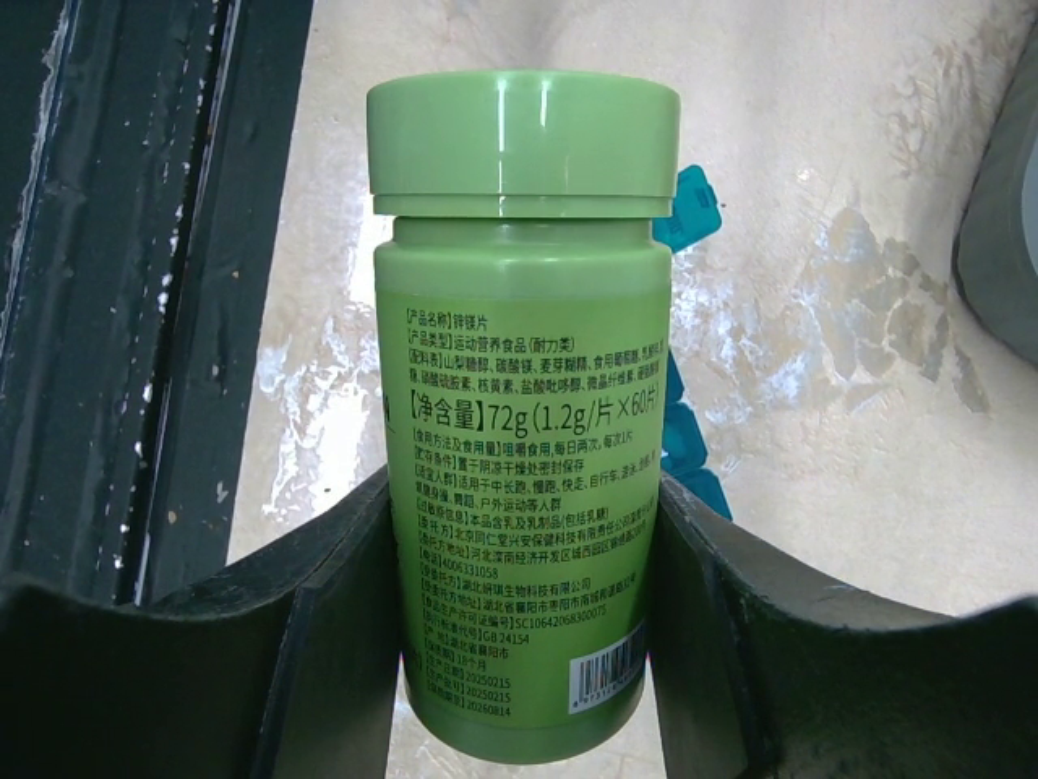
Measured side to side, is the green cap larger than 7mm?

Yep

What's the depth of the green bottle in this frame? Roughly is fine.

83mm

How big is the green cap along its longest side? Roughly is fine.

45mm

For the log: distance between the green bottle at [524, 182] and the green cap at [553, 145]? Roughly is fine.

6mm

Depth to the green cap, please. Roughly is fine.

82mm

